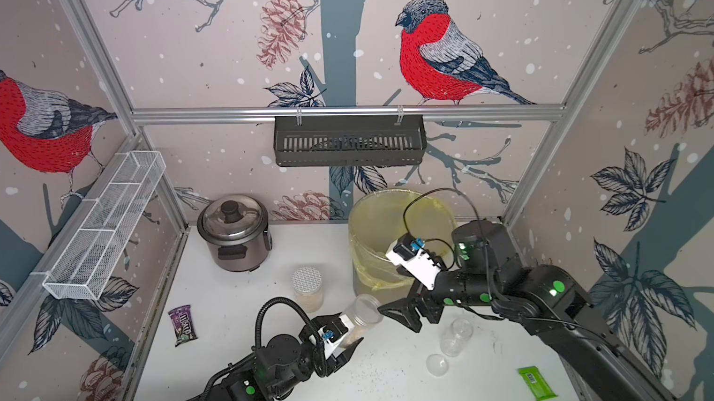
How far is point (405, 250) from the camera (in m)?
0.52
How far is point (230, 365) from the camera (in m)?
0.61
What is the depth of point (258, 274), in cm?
110.0
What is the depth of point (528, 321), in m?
0.42
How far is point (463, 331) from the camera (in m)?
0.85
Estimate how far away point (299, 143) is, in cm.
95.6
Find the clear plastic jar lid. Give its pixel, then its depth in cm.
(435, 364), 90.3 cm
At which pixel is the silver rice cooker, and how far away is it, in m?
(234, 227), 0.987 m
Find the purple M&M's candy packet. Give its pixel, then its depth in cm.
(184, 331), 94.7 cm
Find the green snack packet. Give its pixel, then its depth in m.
(541, 390), 0.845 m
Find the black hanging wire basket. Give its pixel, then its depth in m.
(328, 140), 1.080 m
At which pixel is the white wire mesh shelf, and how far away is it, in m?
(140, 170), 0.948 m
